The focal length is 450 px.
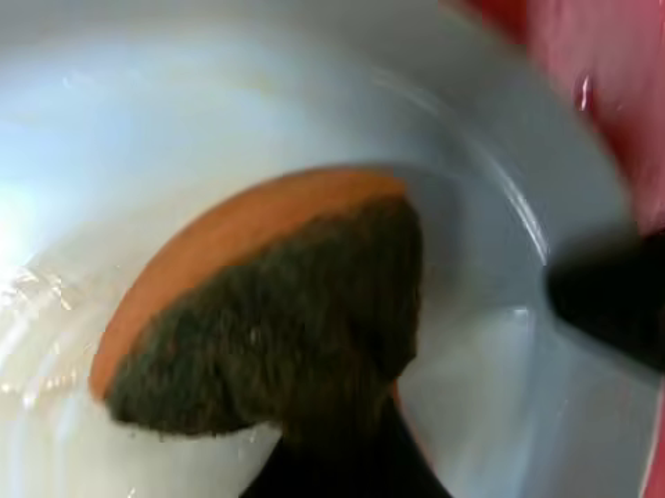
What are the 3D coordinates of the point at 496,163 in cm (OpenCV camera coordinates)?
(3.7, -1.9, 9.9)

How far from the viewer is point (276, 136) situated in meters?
0.085

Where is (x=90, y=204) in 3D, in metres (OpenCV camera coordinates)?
(-0.042, -0.008, 0.080)

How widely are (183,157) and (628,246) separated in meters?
0.086

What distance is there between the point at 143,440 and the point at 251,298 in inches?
1.47

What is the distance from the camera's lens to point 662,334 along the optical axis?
0.088m

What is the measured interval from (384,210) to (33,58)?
0.212ft

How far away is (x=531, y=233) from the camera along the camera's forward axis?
0.341 feet

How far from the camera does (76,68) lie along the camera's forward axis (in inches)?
2.89

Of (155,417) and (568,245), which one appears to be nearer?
(155,417)

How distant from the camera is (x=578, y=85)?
0.337ft

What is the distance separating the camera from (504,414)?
4.45 inches

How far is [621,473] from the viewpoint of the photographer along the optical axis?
0.412 ft

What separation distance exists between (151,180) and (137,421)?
1.80 inches

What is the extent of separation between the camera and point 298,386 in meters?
0.080

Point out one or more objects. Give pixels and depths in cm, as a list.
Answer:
- sponge (265, 299): 8.1 cm
- plate (114, 139): 7.8 cm

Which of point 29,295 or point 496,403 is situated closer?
point 29,295

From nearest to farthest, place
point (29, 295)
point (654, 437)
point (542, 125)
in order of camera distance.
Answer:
point (29, 295) < point (542, 125) < point (654, 437)
